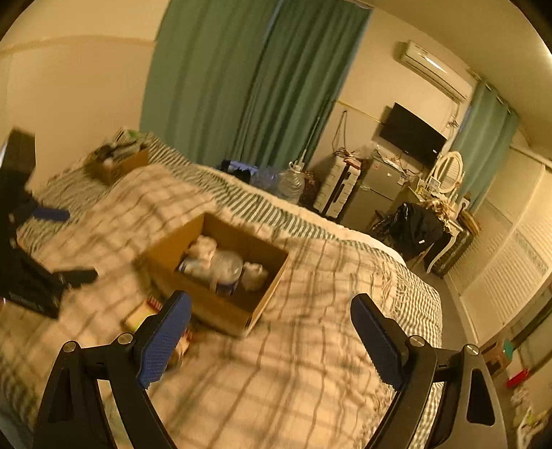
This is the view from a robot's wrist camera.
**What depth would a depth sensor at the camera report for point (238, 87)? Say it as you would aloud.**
One hundred eighty-seven centimetres

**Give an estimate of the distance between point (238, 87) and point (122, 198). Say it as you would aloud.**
One hundred eighty-nine centimetres

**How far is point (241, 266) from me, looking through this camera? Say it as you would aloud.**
Forty-two centimetres

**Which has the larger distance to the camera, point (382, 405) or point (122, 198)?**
Point (122, 198)

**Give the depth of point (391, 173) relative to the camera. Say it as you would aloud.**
One hundred ninety-one centimetres

